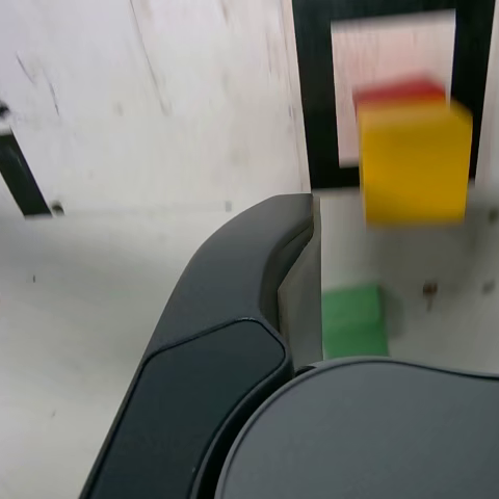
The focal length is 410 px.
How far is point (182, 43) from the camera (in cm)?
20.5
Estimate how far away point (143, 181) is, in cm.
24.6
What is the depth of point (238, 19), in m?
0.198
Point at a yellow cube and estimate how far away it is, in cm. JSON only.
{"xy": [414, 142], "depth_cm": 14.9}
